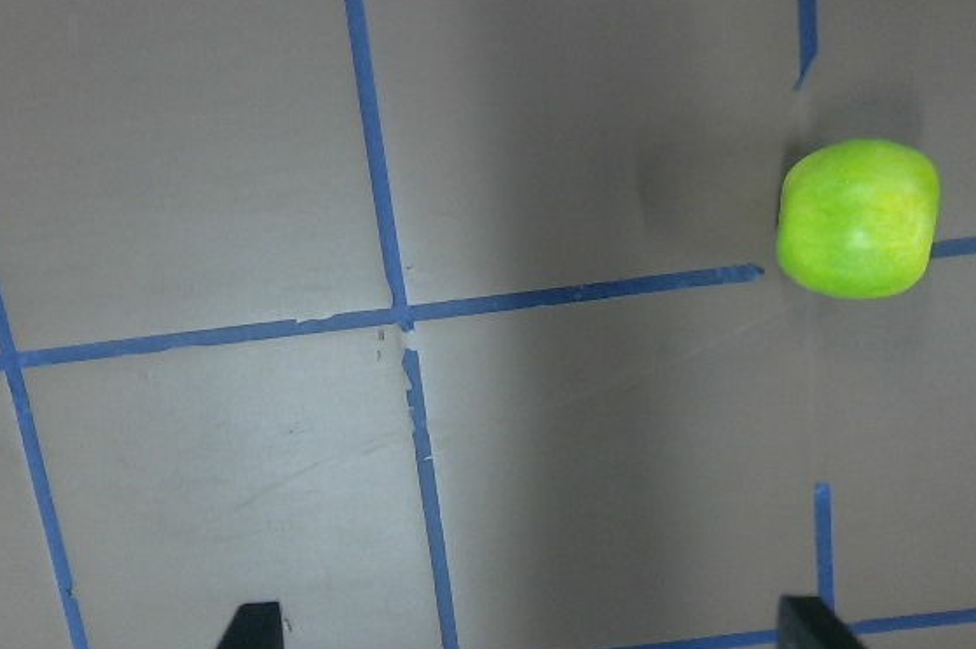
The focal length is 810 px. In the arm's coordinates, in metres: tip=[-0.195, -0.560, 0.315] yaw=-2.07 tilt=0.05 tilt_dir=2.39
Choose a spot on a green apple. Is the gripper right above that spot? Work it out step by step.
Green apple: pixel (859, 201)
Where the gripper would land: (494, 333)
Offset right in the picture ≈ 0.176 m
Offset up in the picture ≈ 0.073 m
Picture right, in the arm's axes = (cos(yaw), sin(yaw)) = (cos(-2.07), sin(-2.07)) = (-0.479, -0.878)
Picture up, in the arm's axes = (-sin(yaw), cos(yaw)) = (0.878, -0.479)
Move = offset right × picture right + offset up × picture up = 0.176 × (-0.479, -0.878) + 0.073 × (0.878, -0.479) = (-0.020, -0.189) m
New position = tip + move = (-0.195, -0.560) + (-0.020, -0.189) = (-0.215, -0.749) m
Distance to move = √((-0.020)² + (-0.189)²) = 0.190 m
Lined up (within 0.02 m)? 0.190 ≥ 0.02, so no
